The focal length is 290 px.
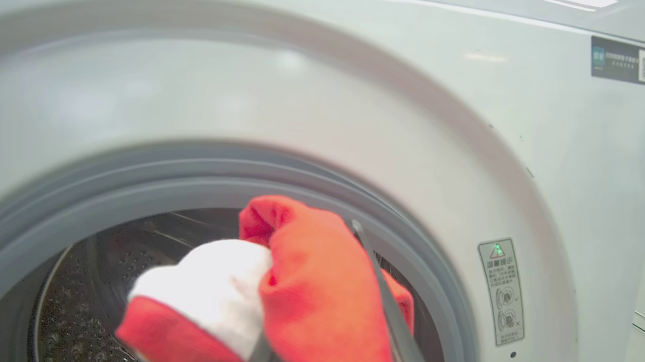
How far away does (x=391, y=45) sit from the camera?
0.469ft

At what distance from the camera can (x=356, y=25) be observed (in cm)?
14.1

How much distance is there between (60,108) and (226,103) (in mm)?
70

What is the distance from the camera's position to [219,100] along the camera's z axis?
140 mm

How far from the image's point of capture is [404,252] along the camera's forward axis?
0.505 ft

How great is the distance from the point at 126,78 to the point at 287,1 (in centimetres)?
8.0

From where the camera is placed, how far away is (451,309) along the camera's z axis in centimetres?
16.5

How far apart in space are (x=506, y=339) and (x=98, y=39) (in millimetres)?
282

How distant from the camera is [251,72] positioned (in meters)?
0.14

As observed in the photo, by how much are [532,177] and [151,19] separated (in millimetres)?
205

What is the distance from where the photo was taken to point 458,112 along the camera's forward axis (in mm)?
150

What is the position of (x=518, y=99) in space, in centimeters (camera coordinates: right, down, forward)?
(10.4, -4.4, 14.9)

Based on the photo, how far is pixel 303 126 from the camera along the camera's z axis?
145 mm

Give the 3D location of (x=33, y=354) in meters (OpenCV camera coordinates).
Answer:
(-0.207, 0.124, 0.200)

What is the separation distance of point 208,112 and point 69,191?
7.1cm

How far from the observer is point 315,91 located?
145mm

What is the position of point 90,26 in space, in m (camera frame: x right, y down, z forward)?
(-0.101, -0.067, 0.131)

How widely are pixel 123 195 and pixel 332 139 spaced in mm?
101
